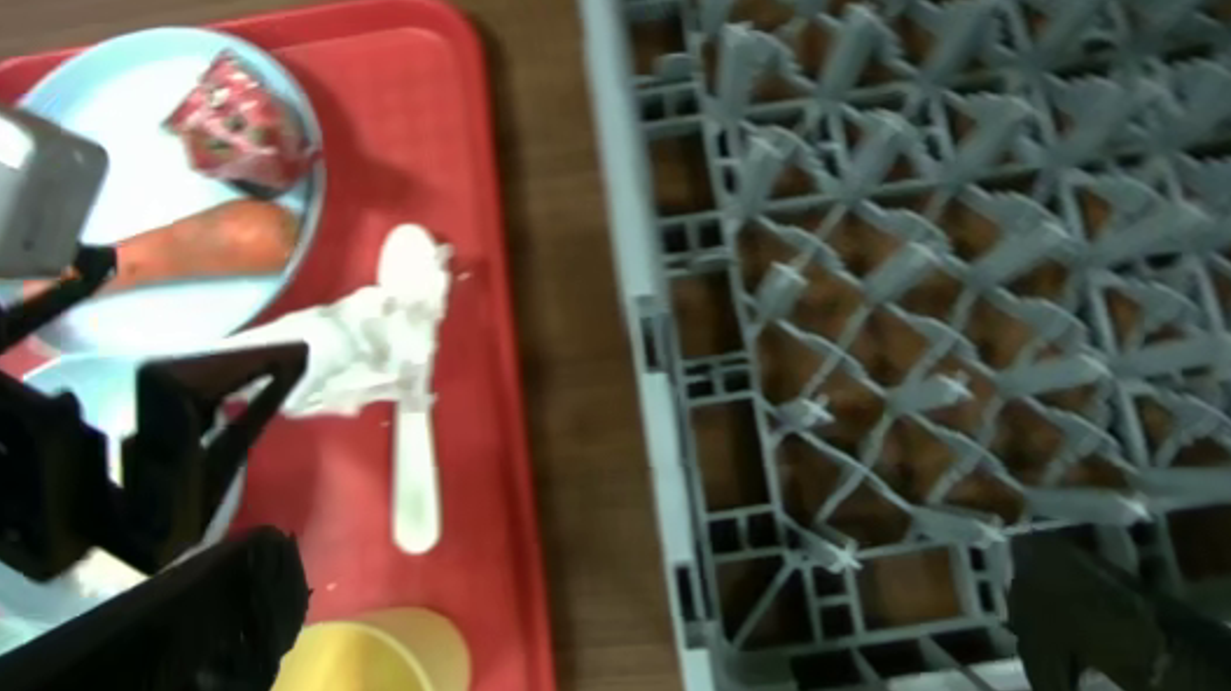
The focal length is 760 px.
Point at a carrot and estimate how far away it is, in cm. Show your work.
Location: (230, 241)
Endpoints: (193, 217), (201, 279)
Span in the image = √((201 - 193)² + (279 - 217)²) = 63 px
Physical span ≈ 3.0 cm
Depth = focal length · physical span / span in the image = 760 · 3.0 / 63 = 36.2 cm
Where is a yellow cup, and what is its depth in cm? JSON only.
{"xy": [365, 661], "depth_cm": 34.7}
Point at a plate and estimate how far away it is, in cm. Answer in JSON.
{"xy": [110, 94], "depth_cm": 41.0}
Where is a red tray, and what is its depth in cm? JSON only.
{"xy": [381, 54], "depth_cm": 41.8}
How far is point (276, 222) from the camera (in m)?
0.36
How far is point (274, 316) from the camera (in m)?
0.39
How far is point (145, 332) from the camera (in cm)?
38.3
